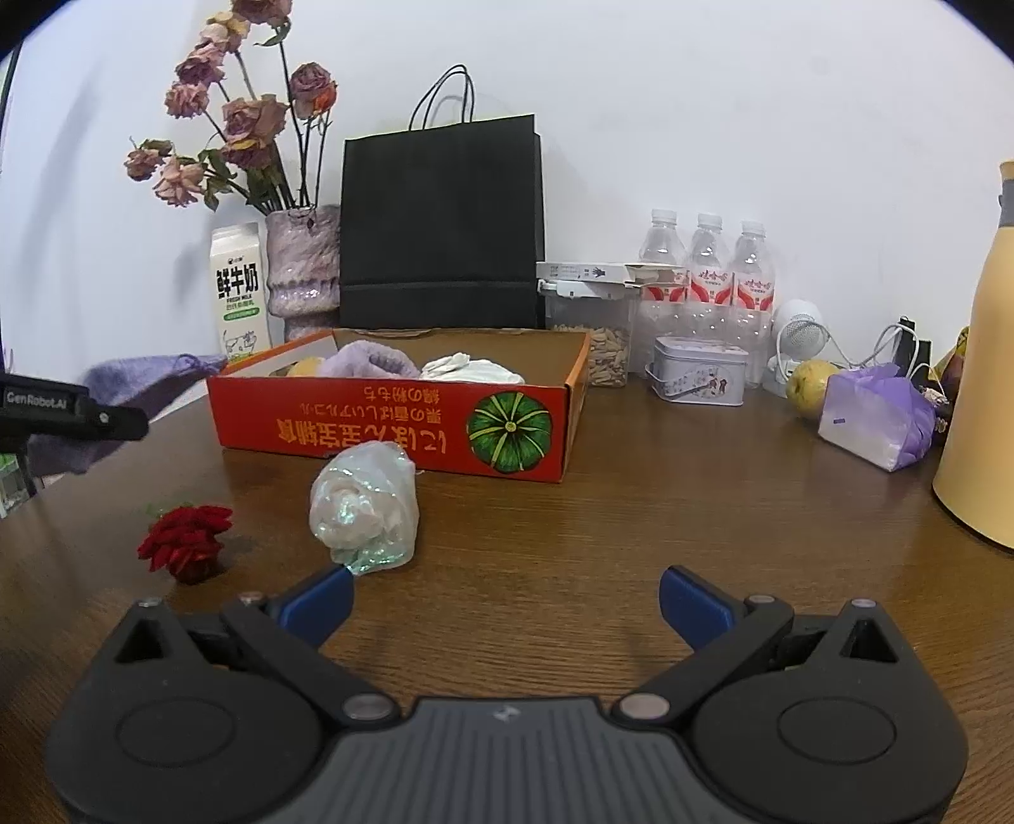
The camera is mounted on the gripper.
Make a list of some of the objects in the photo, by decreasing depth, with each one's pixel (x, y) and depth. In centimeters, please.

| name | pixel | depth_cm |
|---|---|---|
| clear plastic bottle | [661, 303] | 53.9 |
| clear plastic bottle | [710, 292] | 52.7 |
| ceramic vase | [303, 244] | 51.9 |
| white milk carton | [237, 269] | 51.4 |
| clear plastic bottle | [751, 268] | 51.3 |
| black paper bag | [443, 227] | 49.8 |
| yellow fruit | [309, 366] | 44.8 |
| yellow fruit | [807, 385] | 43.1 |
| iridescent plastic bag | [876, 414] | 33.9 |
| red cardboard box | [526, 431] | 31.3 |
| iridescent plastic bag | [364, 505] | 21.3 |
| red flower | [183, 541] | 18.9 |

